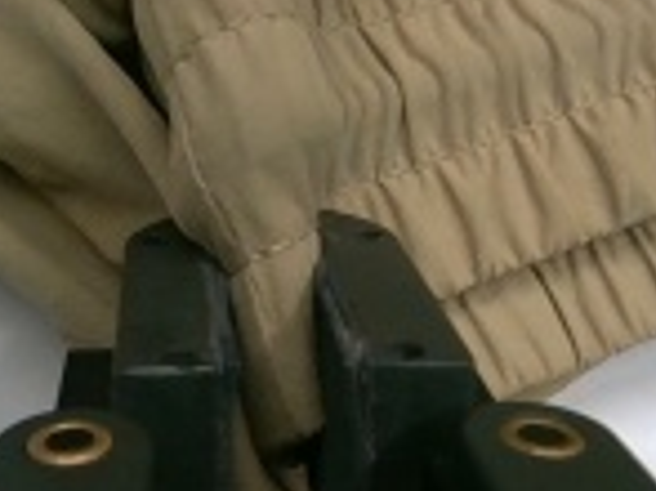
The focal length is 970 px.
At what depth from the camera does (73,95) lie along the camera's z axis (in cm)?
11.5

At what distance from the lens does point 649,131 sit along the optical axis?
0.16 metres

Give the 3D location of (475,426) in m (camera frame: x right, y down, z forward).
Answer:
(0.012, 0.015, 0.082)

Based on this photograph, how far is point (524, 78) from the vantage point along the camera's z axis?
0.15m

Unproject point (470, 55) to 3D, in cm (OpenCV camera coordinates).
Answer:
(2.0, -2.7, 14.6)

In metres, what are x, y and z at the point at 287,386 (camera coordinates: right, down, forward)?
(-0.004, 0.015, 0.102)

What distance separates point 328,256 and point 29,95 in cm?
4.1

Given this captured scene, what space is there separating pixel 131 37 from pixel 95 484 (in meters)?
0.07

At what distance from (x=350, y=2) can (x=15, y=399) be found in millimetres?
74

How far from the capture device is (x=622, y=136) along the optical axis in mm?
157

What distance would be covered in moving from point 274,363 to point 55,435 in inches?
1.21

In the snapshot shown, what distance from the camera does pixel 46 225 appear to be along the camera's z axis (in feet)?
0.38

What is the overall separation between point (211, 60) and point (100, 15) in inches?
0.86

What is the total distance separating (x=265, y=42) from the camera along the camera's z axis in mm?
107

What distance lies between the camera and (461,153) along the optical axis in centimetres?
14.7

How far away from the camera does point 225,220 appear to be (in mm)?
105

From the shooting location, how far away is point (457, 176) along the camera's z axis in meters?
0.14
